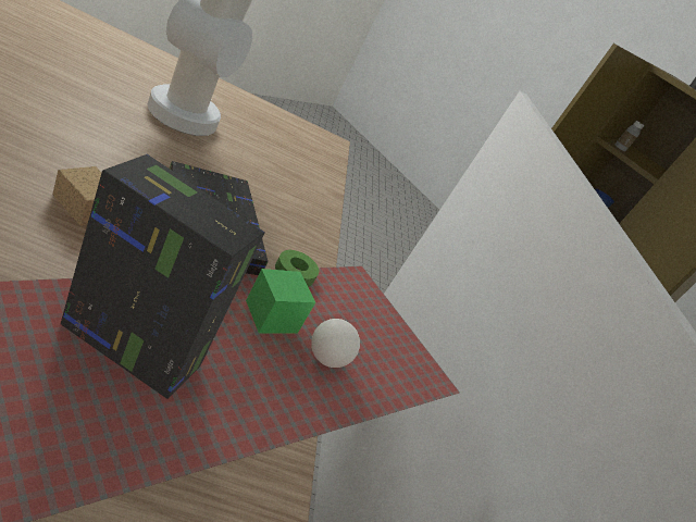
Measure how far the block at 280,301 and the box at 157,272 are from each other.
Answer:
218 millimeters
At what distance from the camera does the spot at pixel 95,308 appear?
Answer:
611 millimeters
Which is farther from the spot the photo was taken from, the box at 157,272 or the ball at 335,343?
Answer:
The ball
